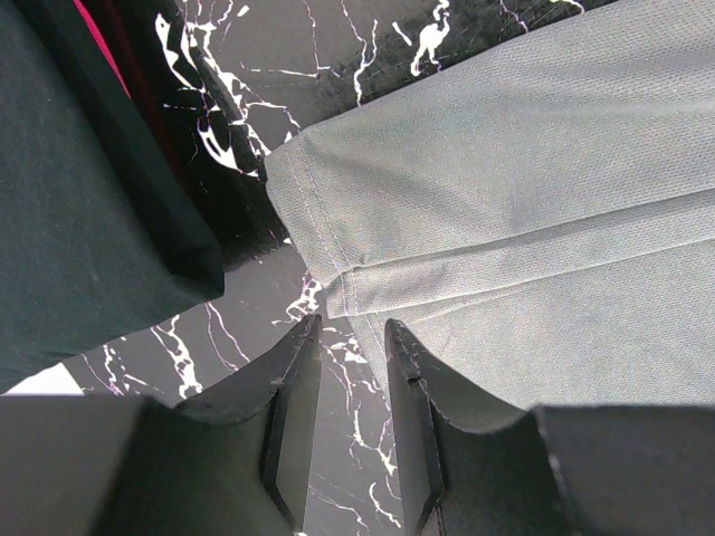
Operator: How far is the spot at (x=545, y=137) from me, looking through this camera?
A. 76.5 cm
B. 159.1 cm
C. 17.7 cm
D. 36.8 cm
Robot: C. 17.7 cm
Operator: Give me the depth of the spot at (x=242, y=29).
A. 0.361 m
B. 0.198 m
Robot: B. 0.198 m
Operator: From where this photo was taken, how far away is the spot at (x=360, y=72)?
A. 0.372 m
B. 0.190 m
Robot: B. 0.190 m
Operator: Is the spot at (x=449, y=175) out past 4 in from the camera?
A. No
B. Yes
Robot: B. Yes
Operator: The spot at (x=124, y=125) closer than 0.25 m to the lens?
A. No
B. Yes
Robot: B. Yes
